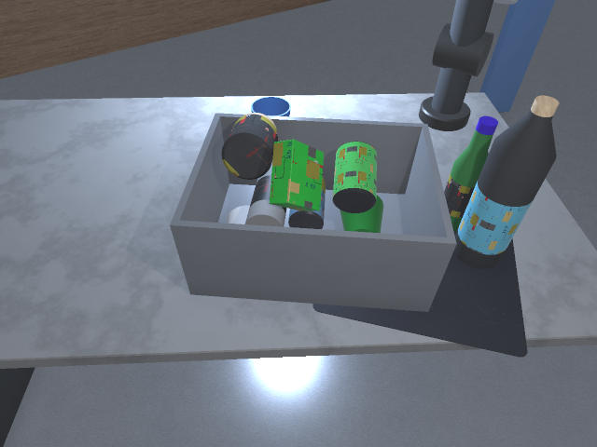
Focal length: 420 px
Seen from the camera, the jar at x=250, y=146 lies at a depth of 693 millimeters.
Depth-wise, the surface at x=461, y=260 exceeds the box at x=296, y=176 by 140 millimeters.
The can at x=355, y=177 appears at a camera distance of 704 millimeters.
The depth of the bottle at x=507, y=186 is 633 millimeters.
